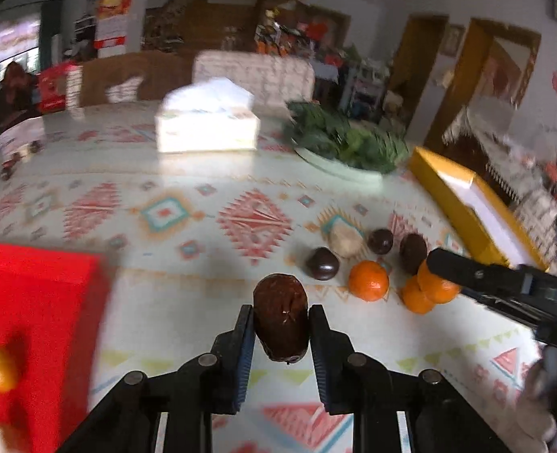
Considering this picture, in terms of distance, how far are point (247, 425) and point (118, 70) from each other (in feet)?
3.147

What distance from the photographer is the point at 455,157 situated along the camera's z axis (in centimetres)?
141.6

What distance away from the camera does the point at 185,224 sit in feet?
0.735

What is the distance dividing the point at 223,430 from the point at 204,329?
0.070 m

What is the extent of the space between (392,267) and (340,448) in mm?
178

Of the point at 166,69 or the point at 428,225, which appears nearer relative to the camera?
the point at 428,225

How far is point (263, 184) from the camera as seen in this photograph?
295 mm

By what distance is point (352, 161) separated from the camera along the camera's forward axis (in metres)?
0.339

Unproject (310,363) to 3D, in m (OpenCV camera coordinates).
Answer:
(0.022, 0.092, 0.148)

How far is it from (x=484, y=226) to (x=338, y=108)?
12.612 feet

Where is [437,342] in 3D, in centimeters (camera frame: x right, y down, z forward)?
(14.4, 10.2, 17.2)

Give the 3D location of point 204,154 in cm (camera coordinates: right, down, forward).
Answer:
(-10.4, -10.3, 33.0)

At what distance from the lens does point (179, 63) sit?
650 mm

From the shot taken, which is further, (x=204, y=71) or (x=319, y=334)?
(x=204, y=71)

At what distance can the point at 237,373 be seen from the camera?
0.072 meters

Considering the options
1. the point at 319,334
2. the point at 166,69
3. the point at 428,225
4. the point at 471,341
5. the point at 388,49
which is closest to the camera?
the point at 319,334

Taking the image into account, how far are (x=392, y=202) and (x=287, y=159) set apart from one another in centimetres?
16.5

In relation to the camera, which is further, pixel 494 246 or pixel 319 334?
pixel 494 246

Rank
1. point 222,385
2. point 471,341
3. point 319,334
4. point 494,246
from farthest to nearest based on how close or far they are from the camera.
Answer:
point 494,246 → point 471,341 → point 319,334 → point 222,385

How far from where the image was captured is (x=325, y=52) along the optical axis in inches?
88.01

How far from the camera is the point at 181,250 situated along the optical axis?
20.1 centimetres

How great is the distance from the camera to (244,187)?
285 mm

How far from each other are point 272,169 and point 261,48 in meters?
2.352
